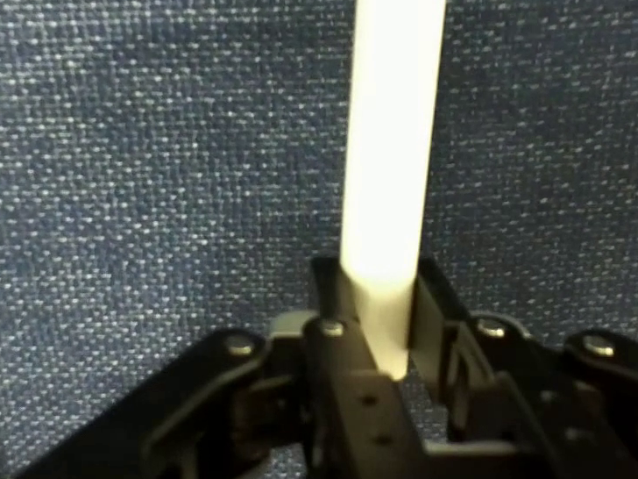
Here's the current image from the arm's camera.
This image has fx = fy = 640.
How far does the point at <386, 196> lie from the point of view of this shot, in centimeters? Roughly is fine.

15 cm

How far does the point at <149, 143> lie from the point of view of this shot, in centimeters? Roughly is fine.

20 cm

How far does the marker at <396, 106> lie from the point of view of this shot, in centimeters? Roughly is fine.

14 cm

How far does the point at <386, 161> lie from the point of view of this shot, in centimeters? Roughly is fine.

15 cm

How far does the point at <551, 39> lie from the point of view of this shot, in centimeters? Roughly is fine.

20 cm

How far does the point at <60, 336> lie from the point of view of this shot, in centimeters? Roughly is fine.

22 cm

